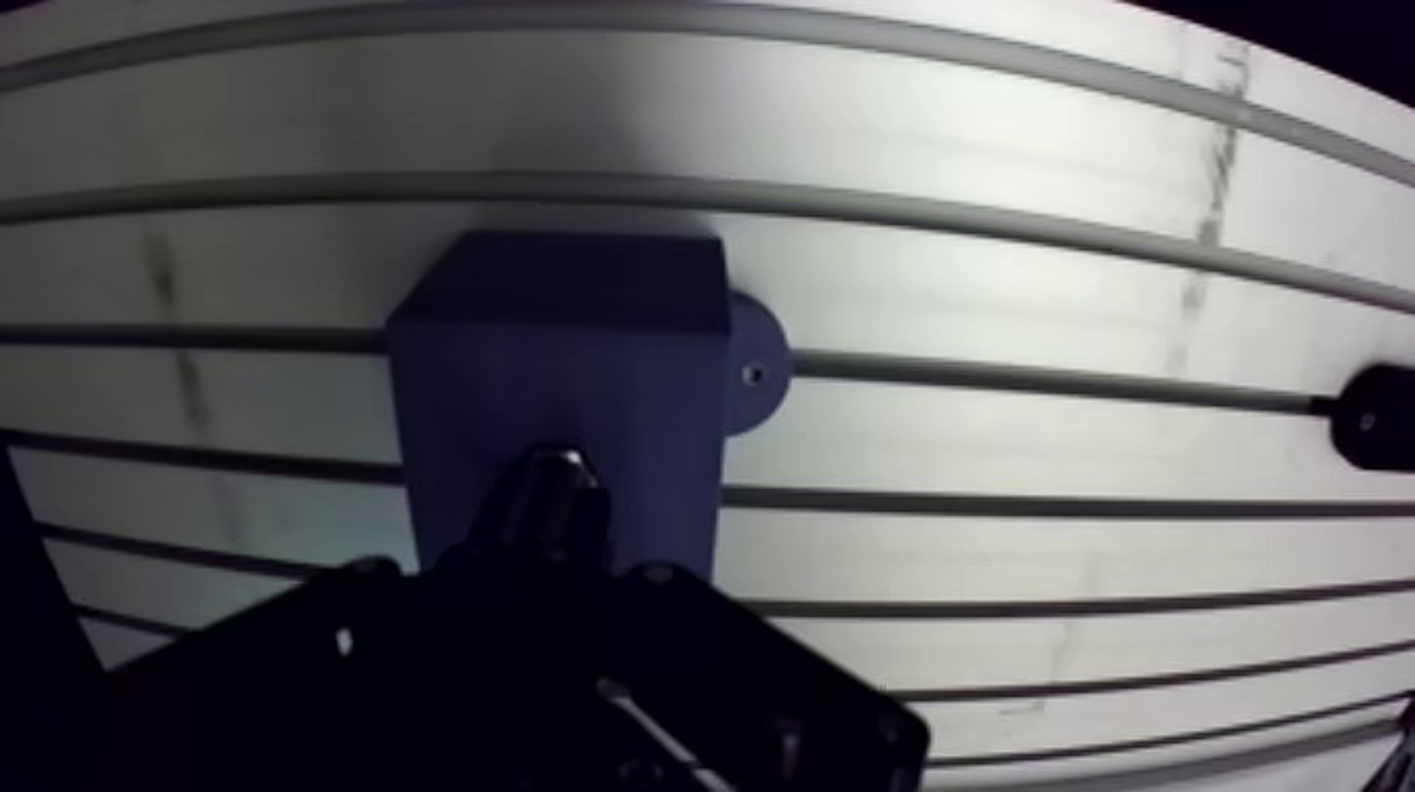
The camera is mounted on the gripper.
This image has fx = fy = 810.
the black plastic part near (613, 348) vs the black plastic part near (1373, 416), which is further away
The black plastic part near (1373, 416)
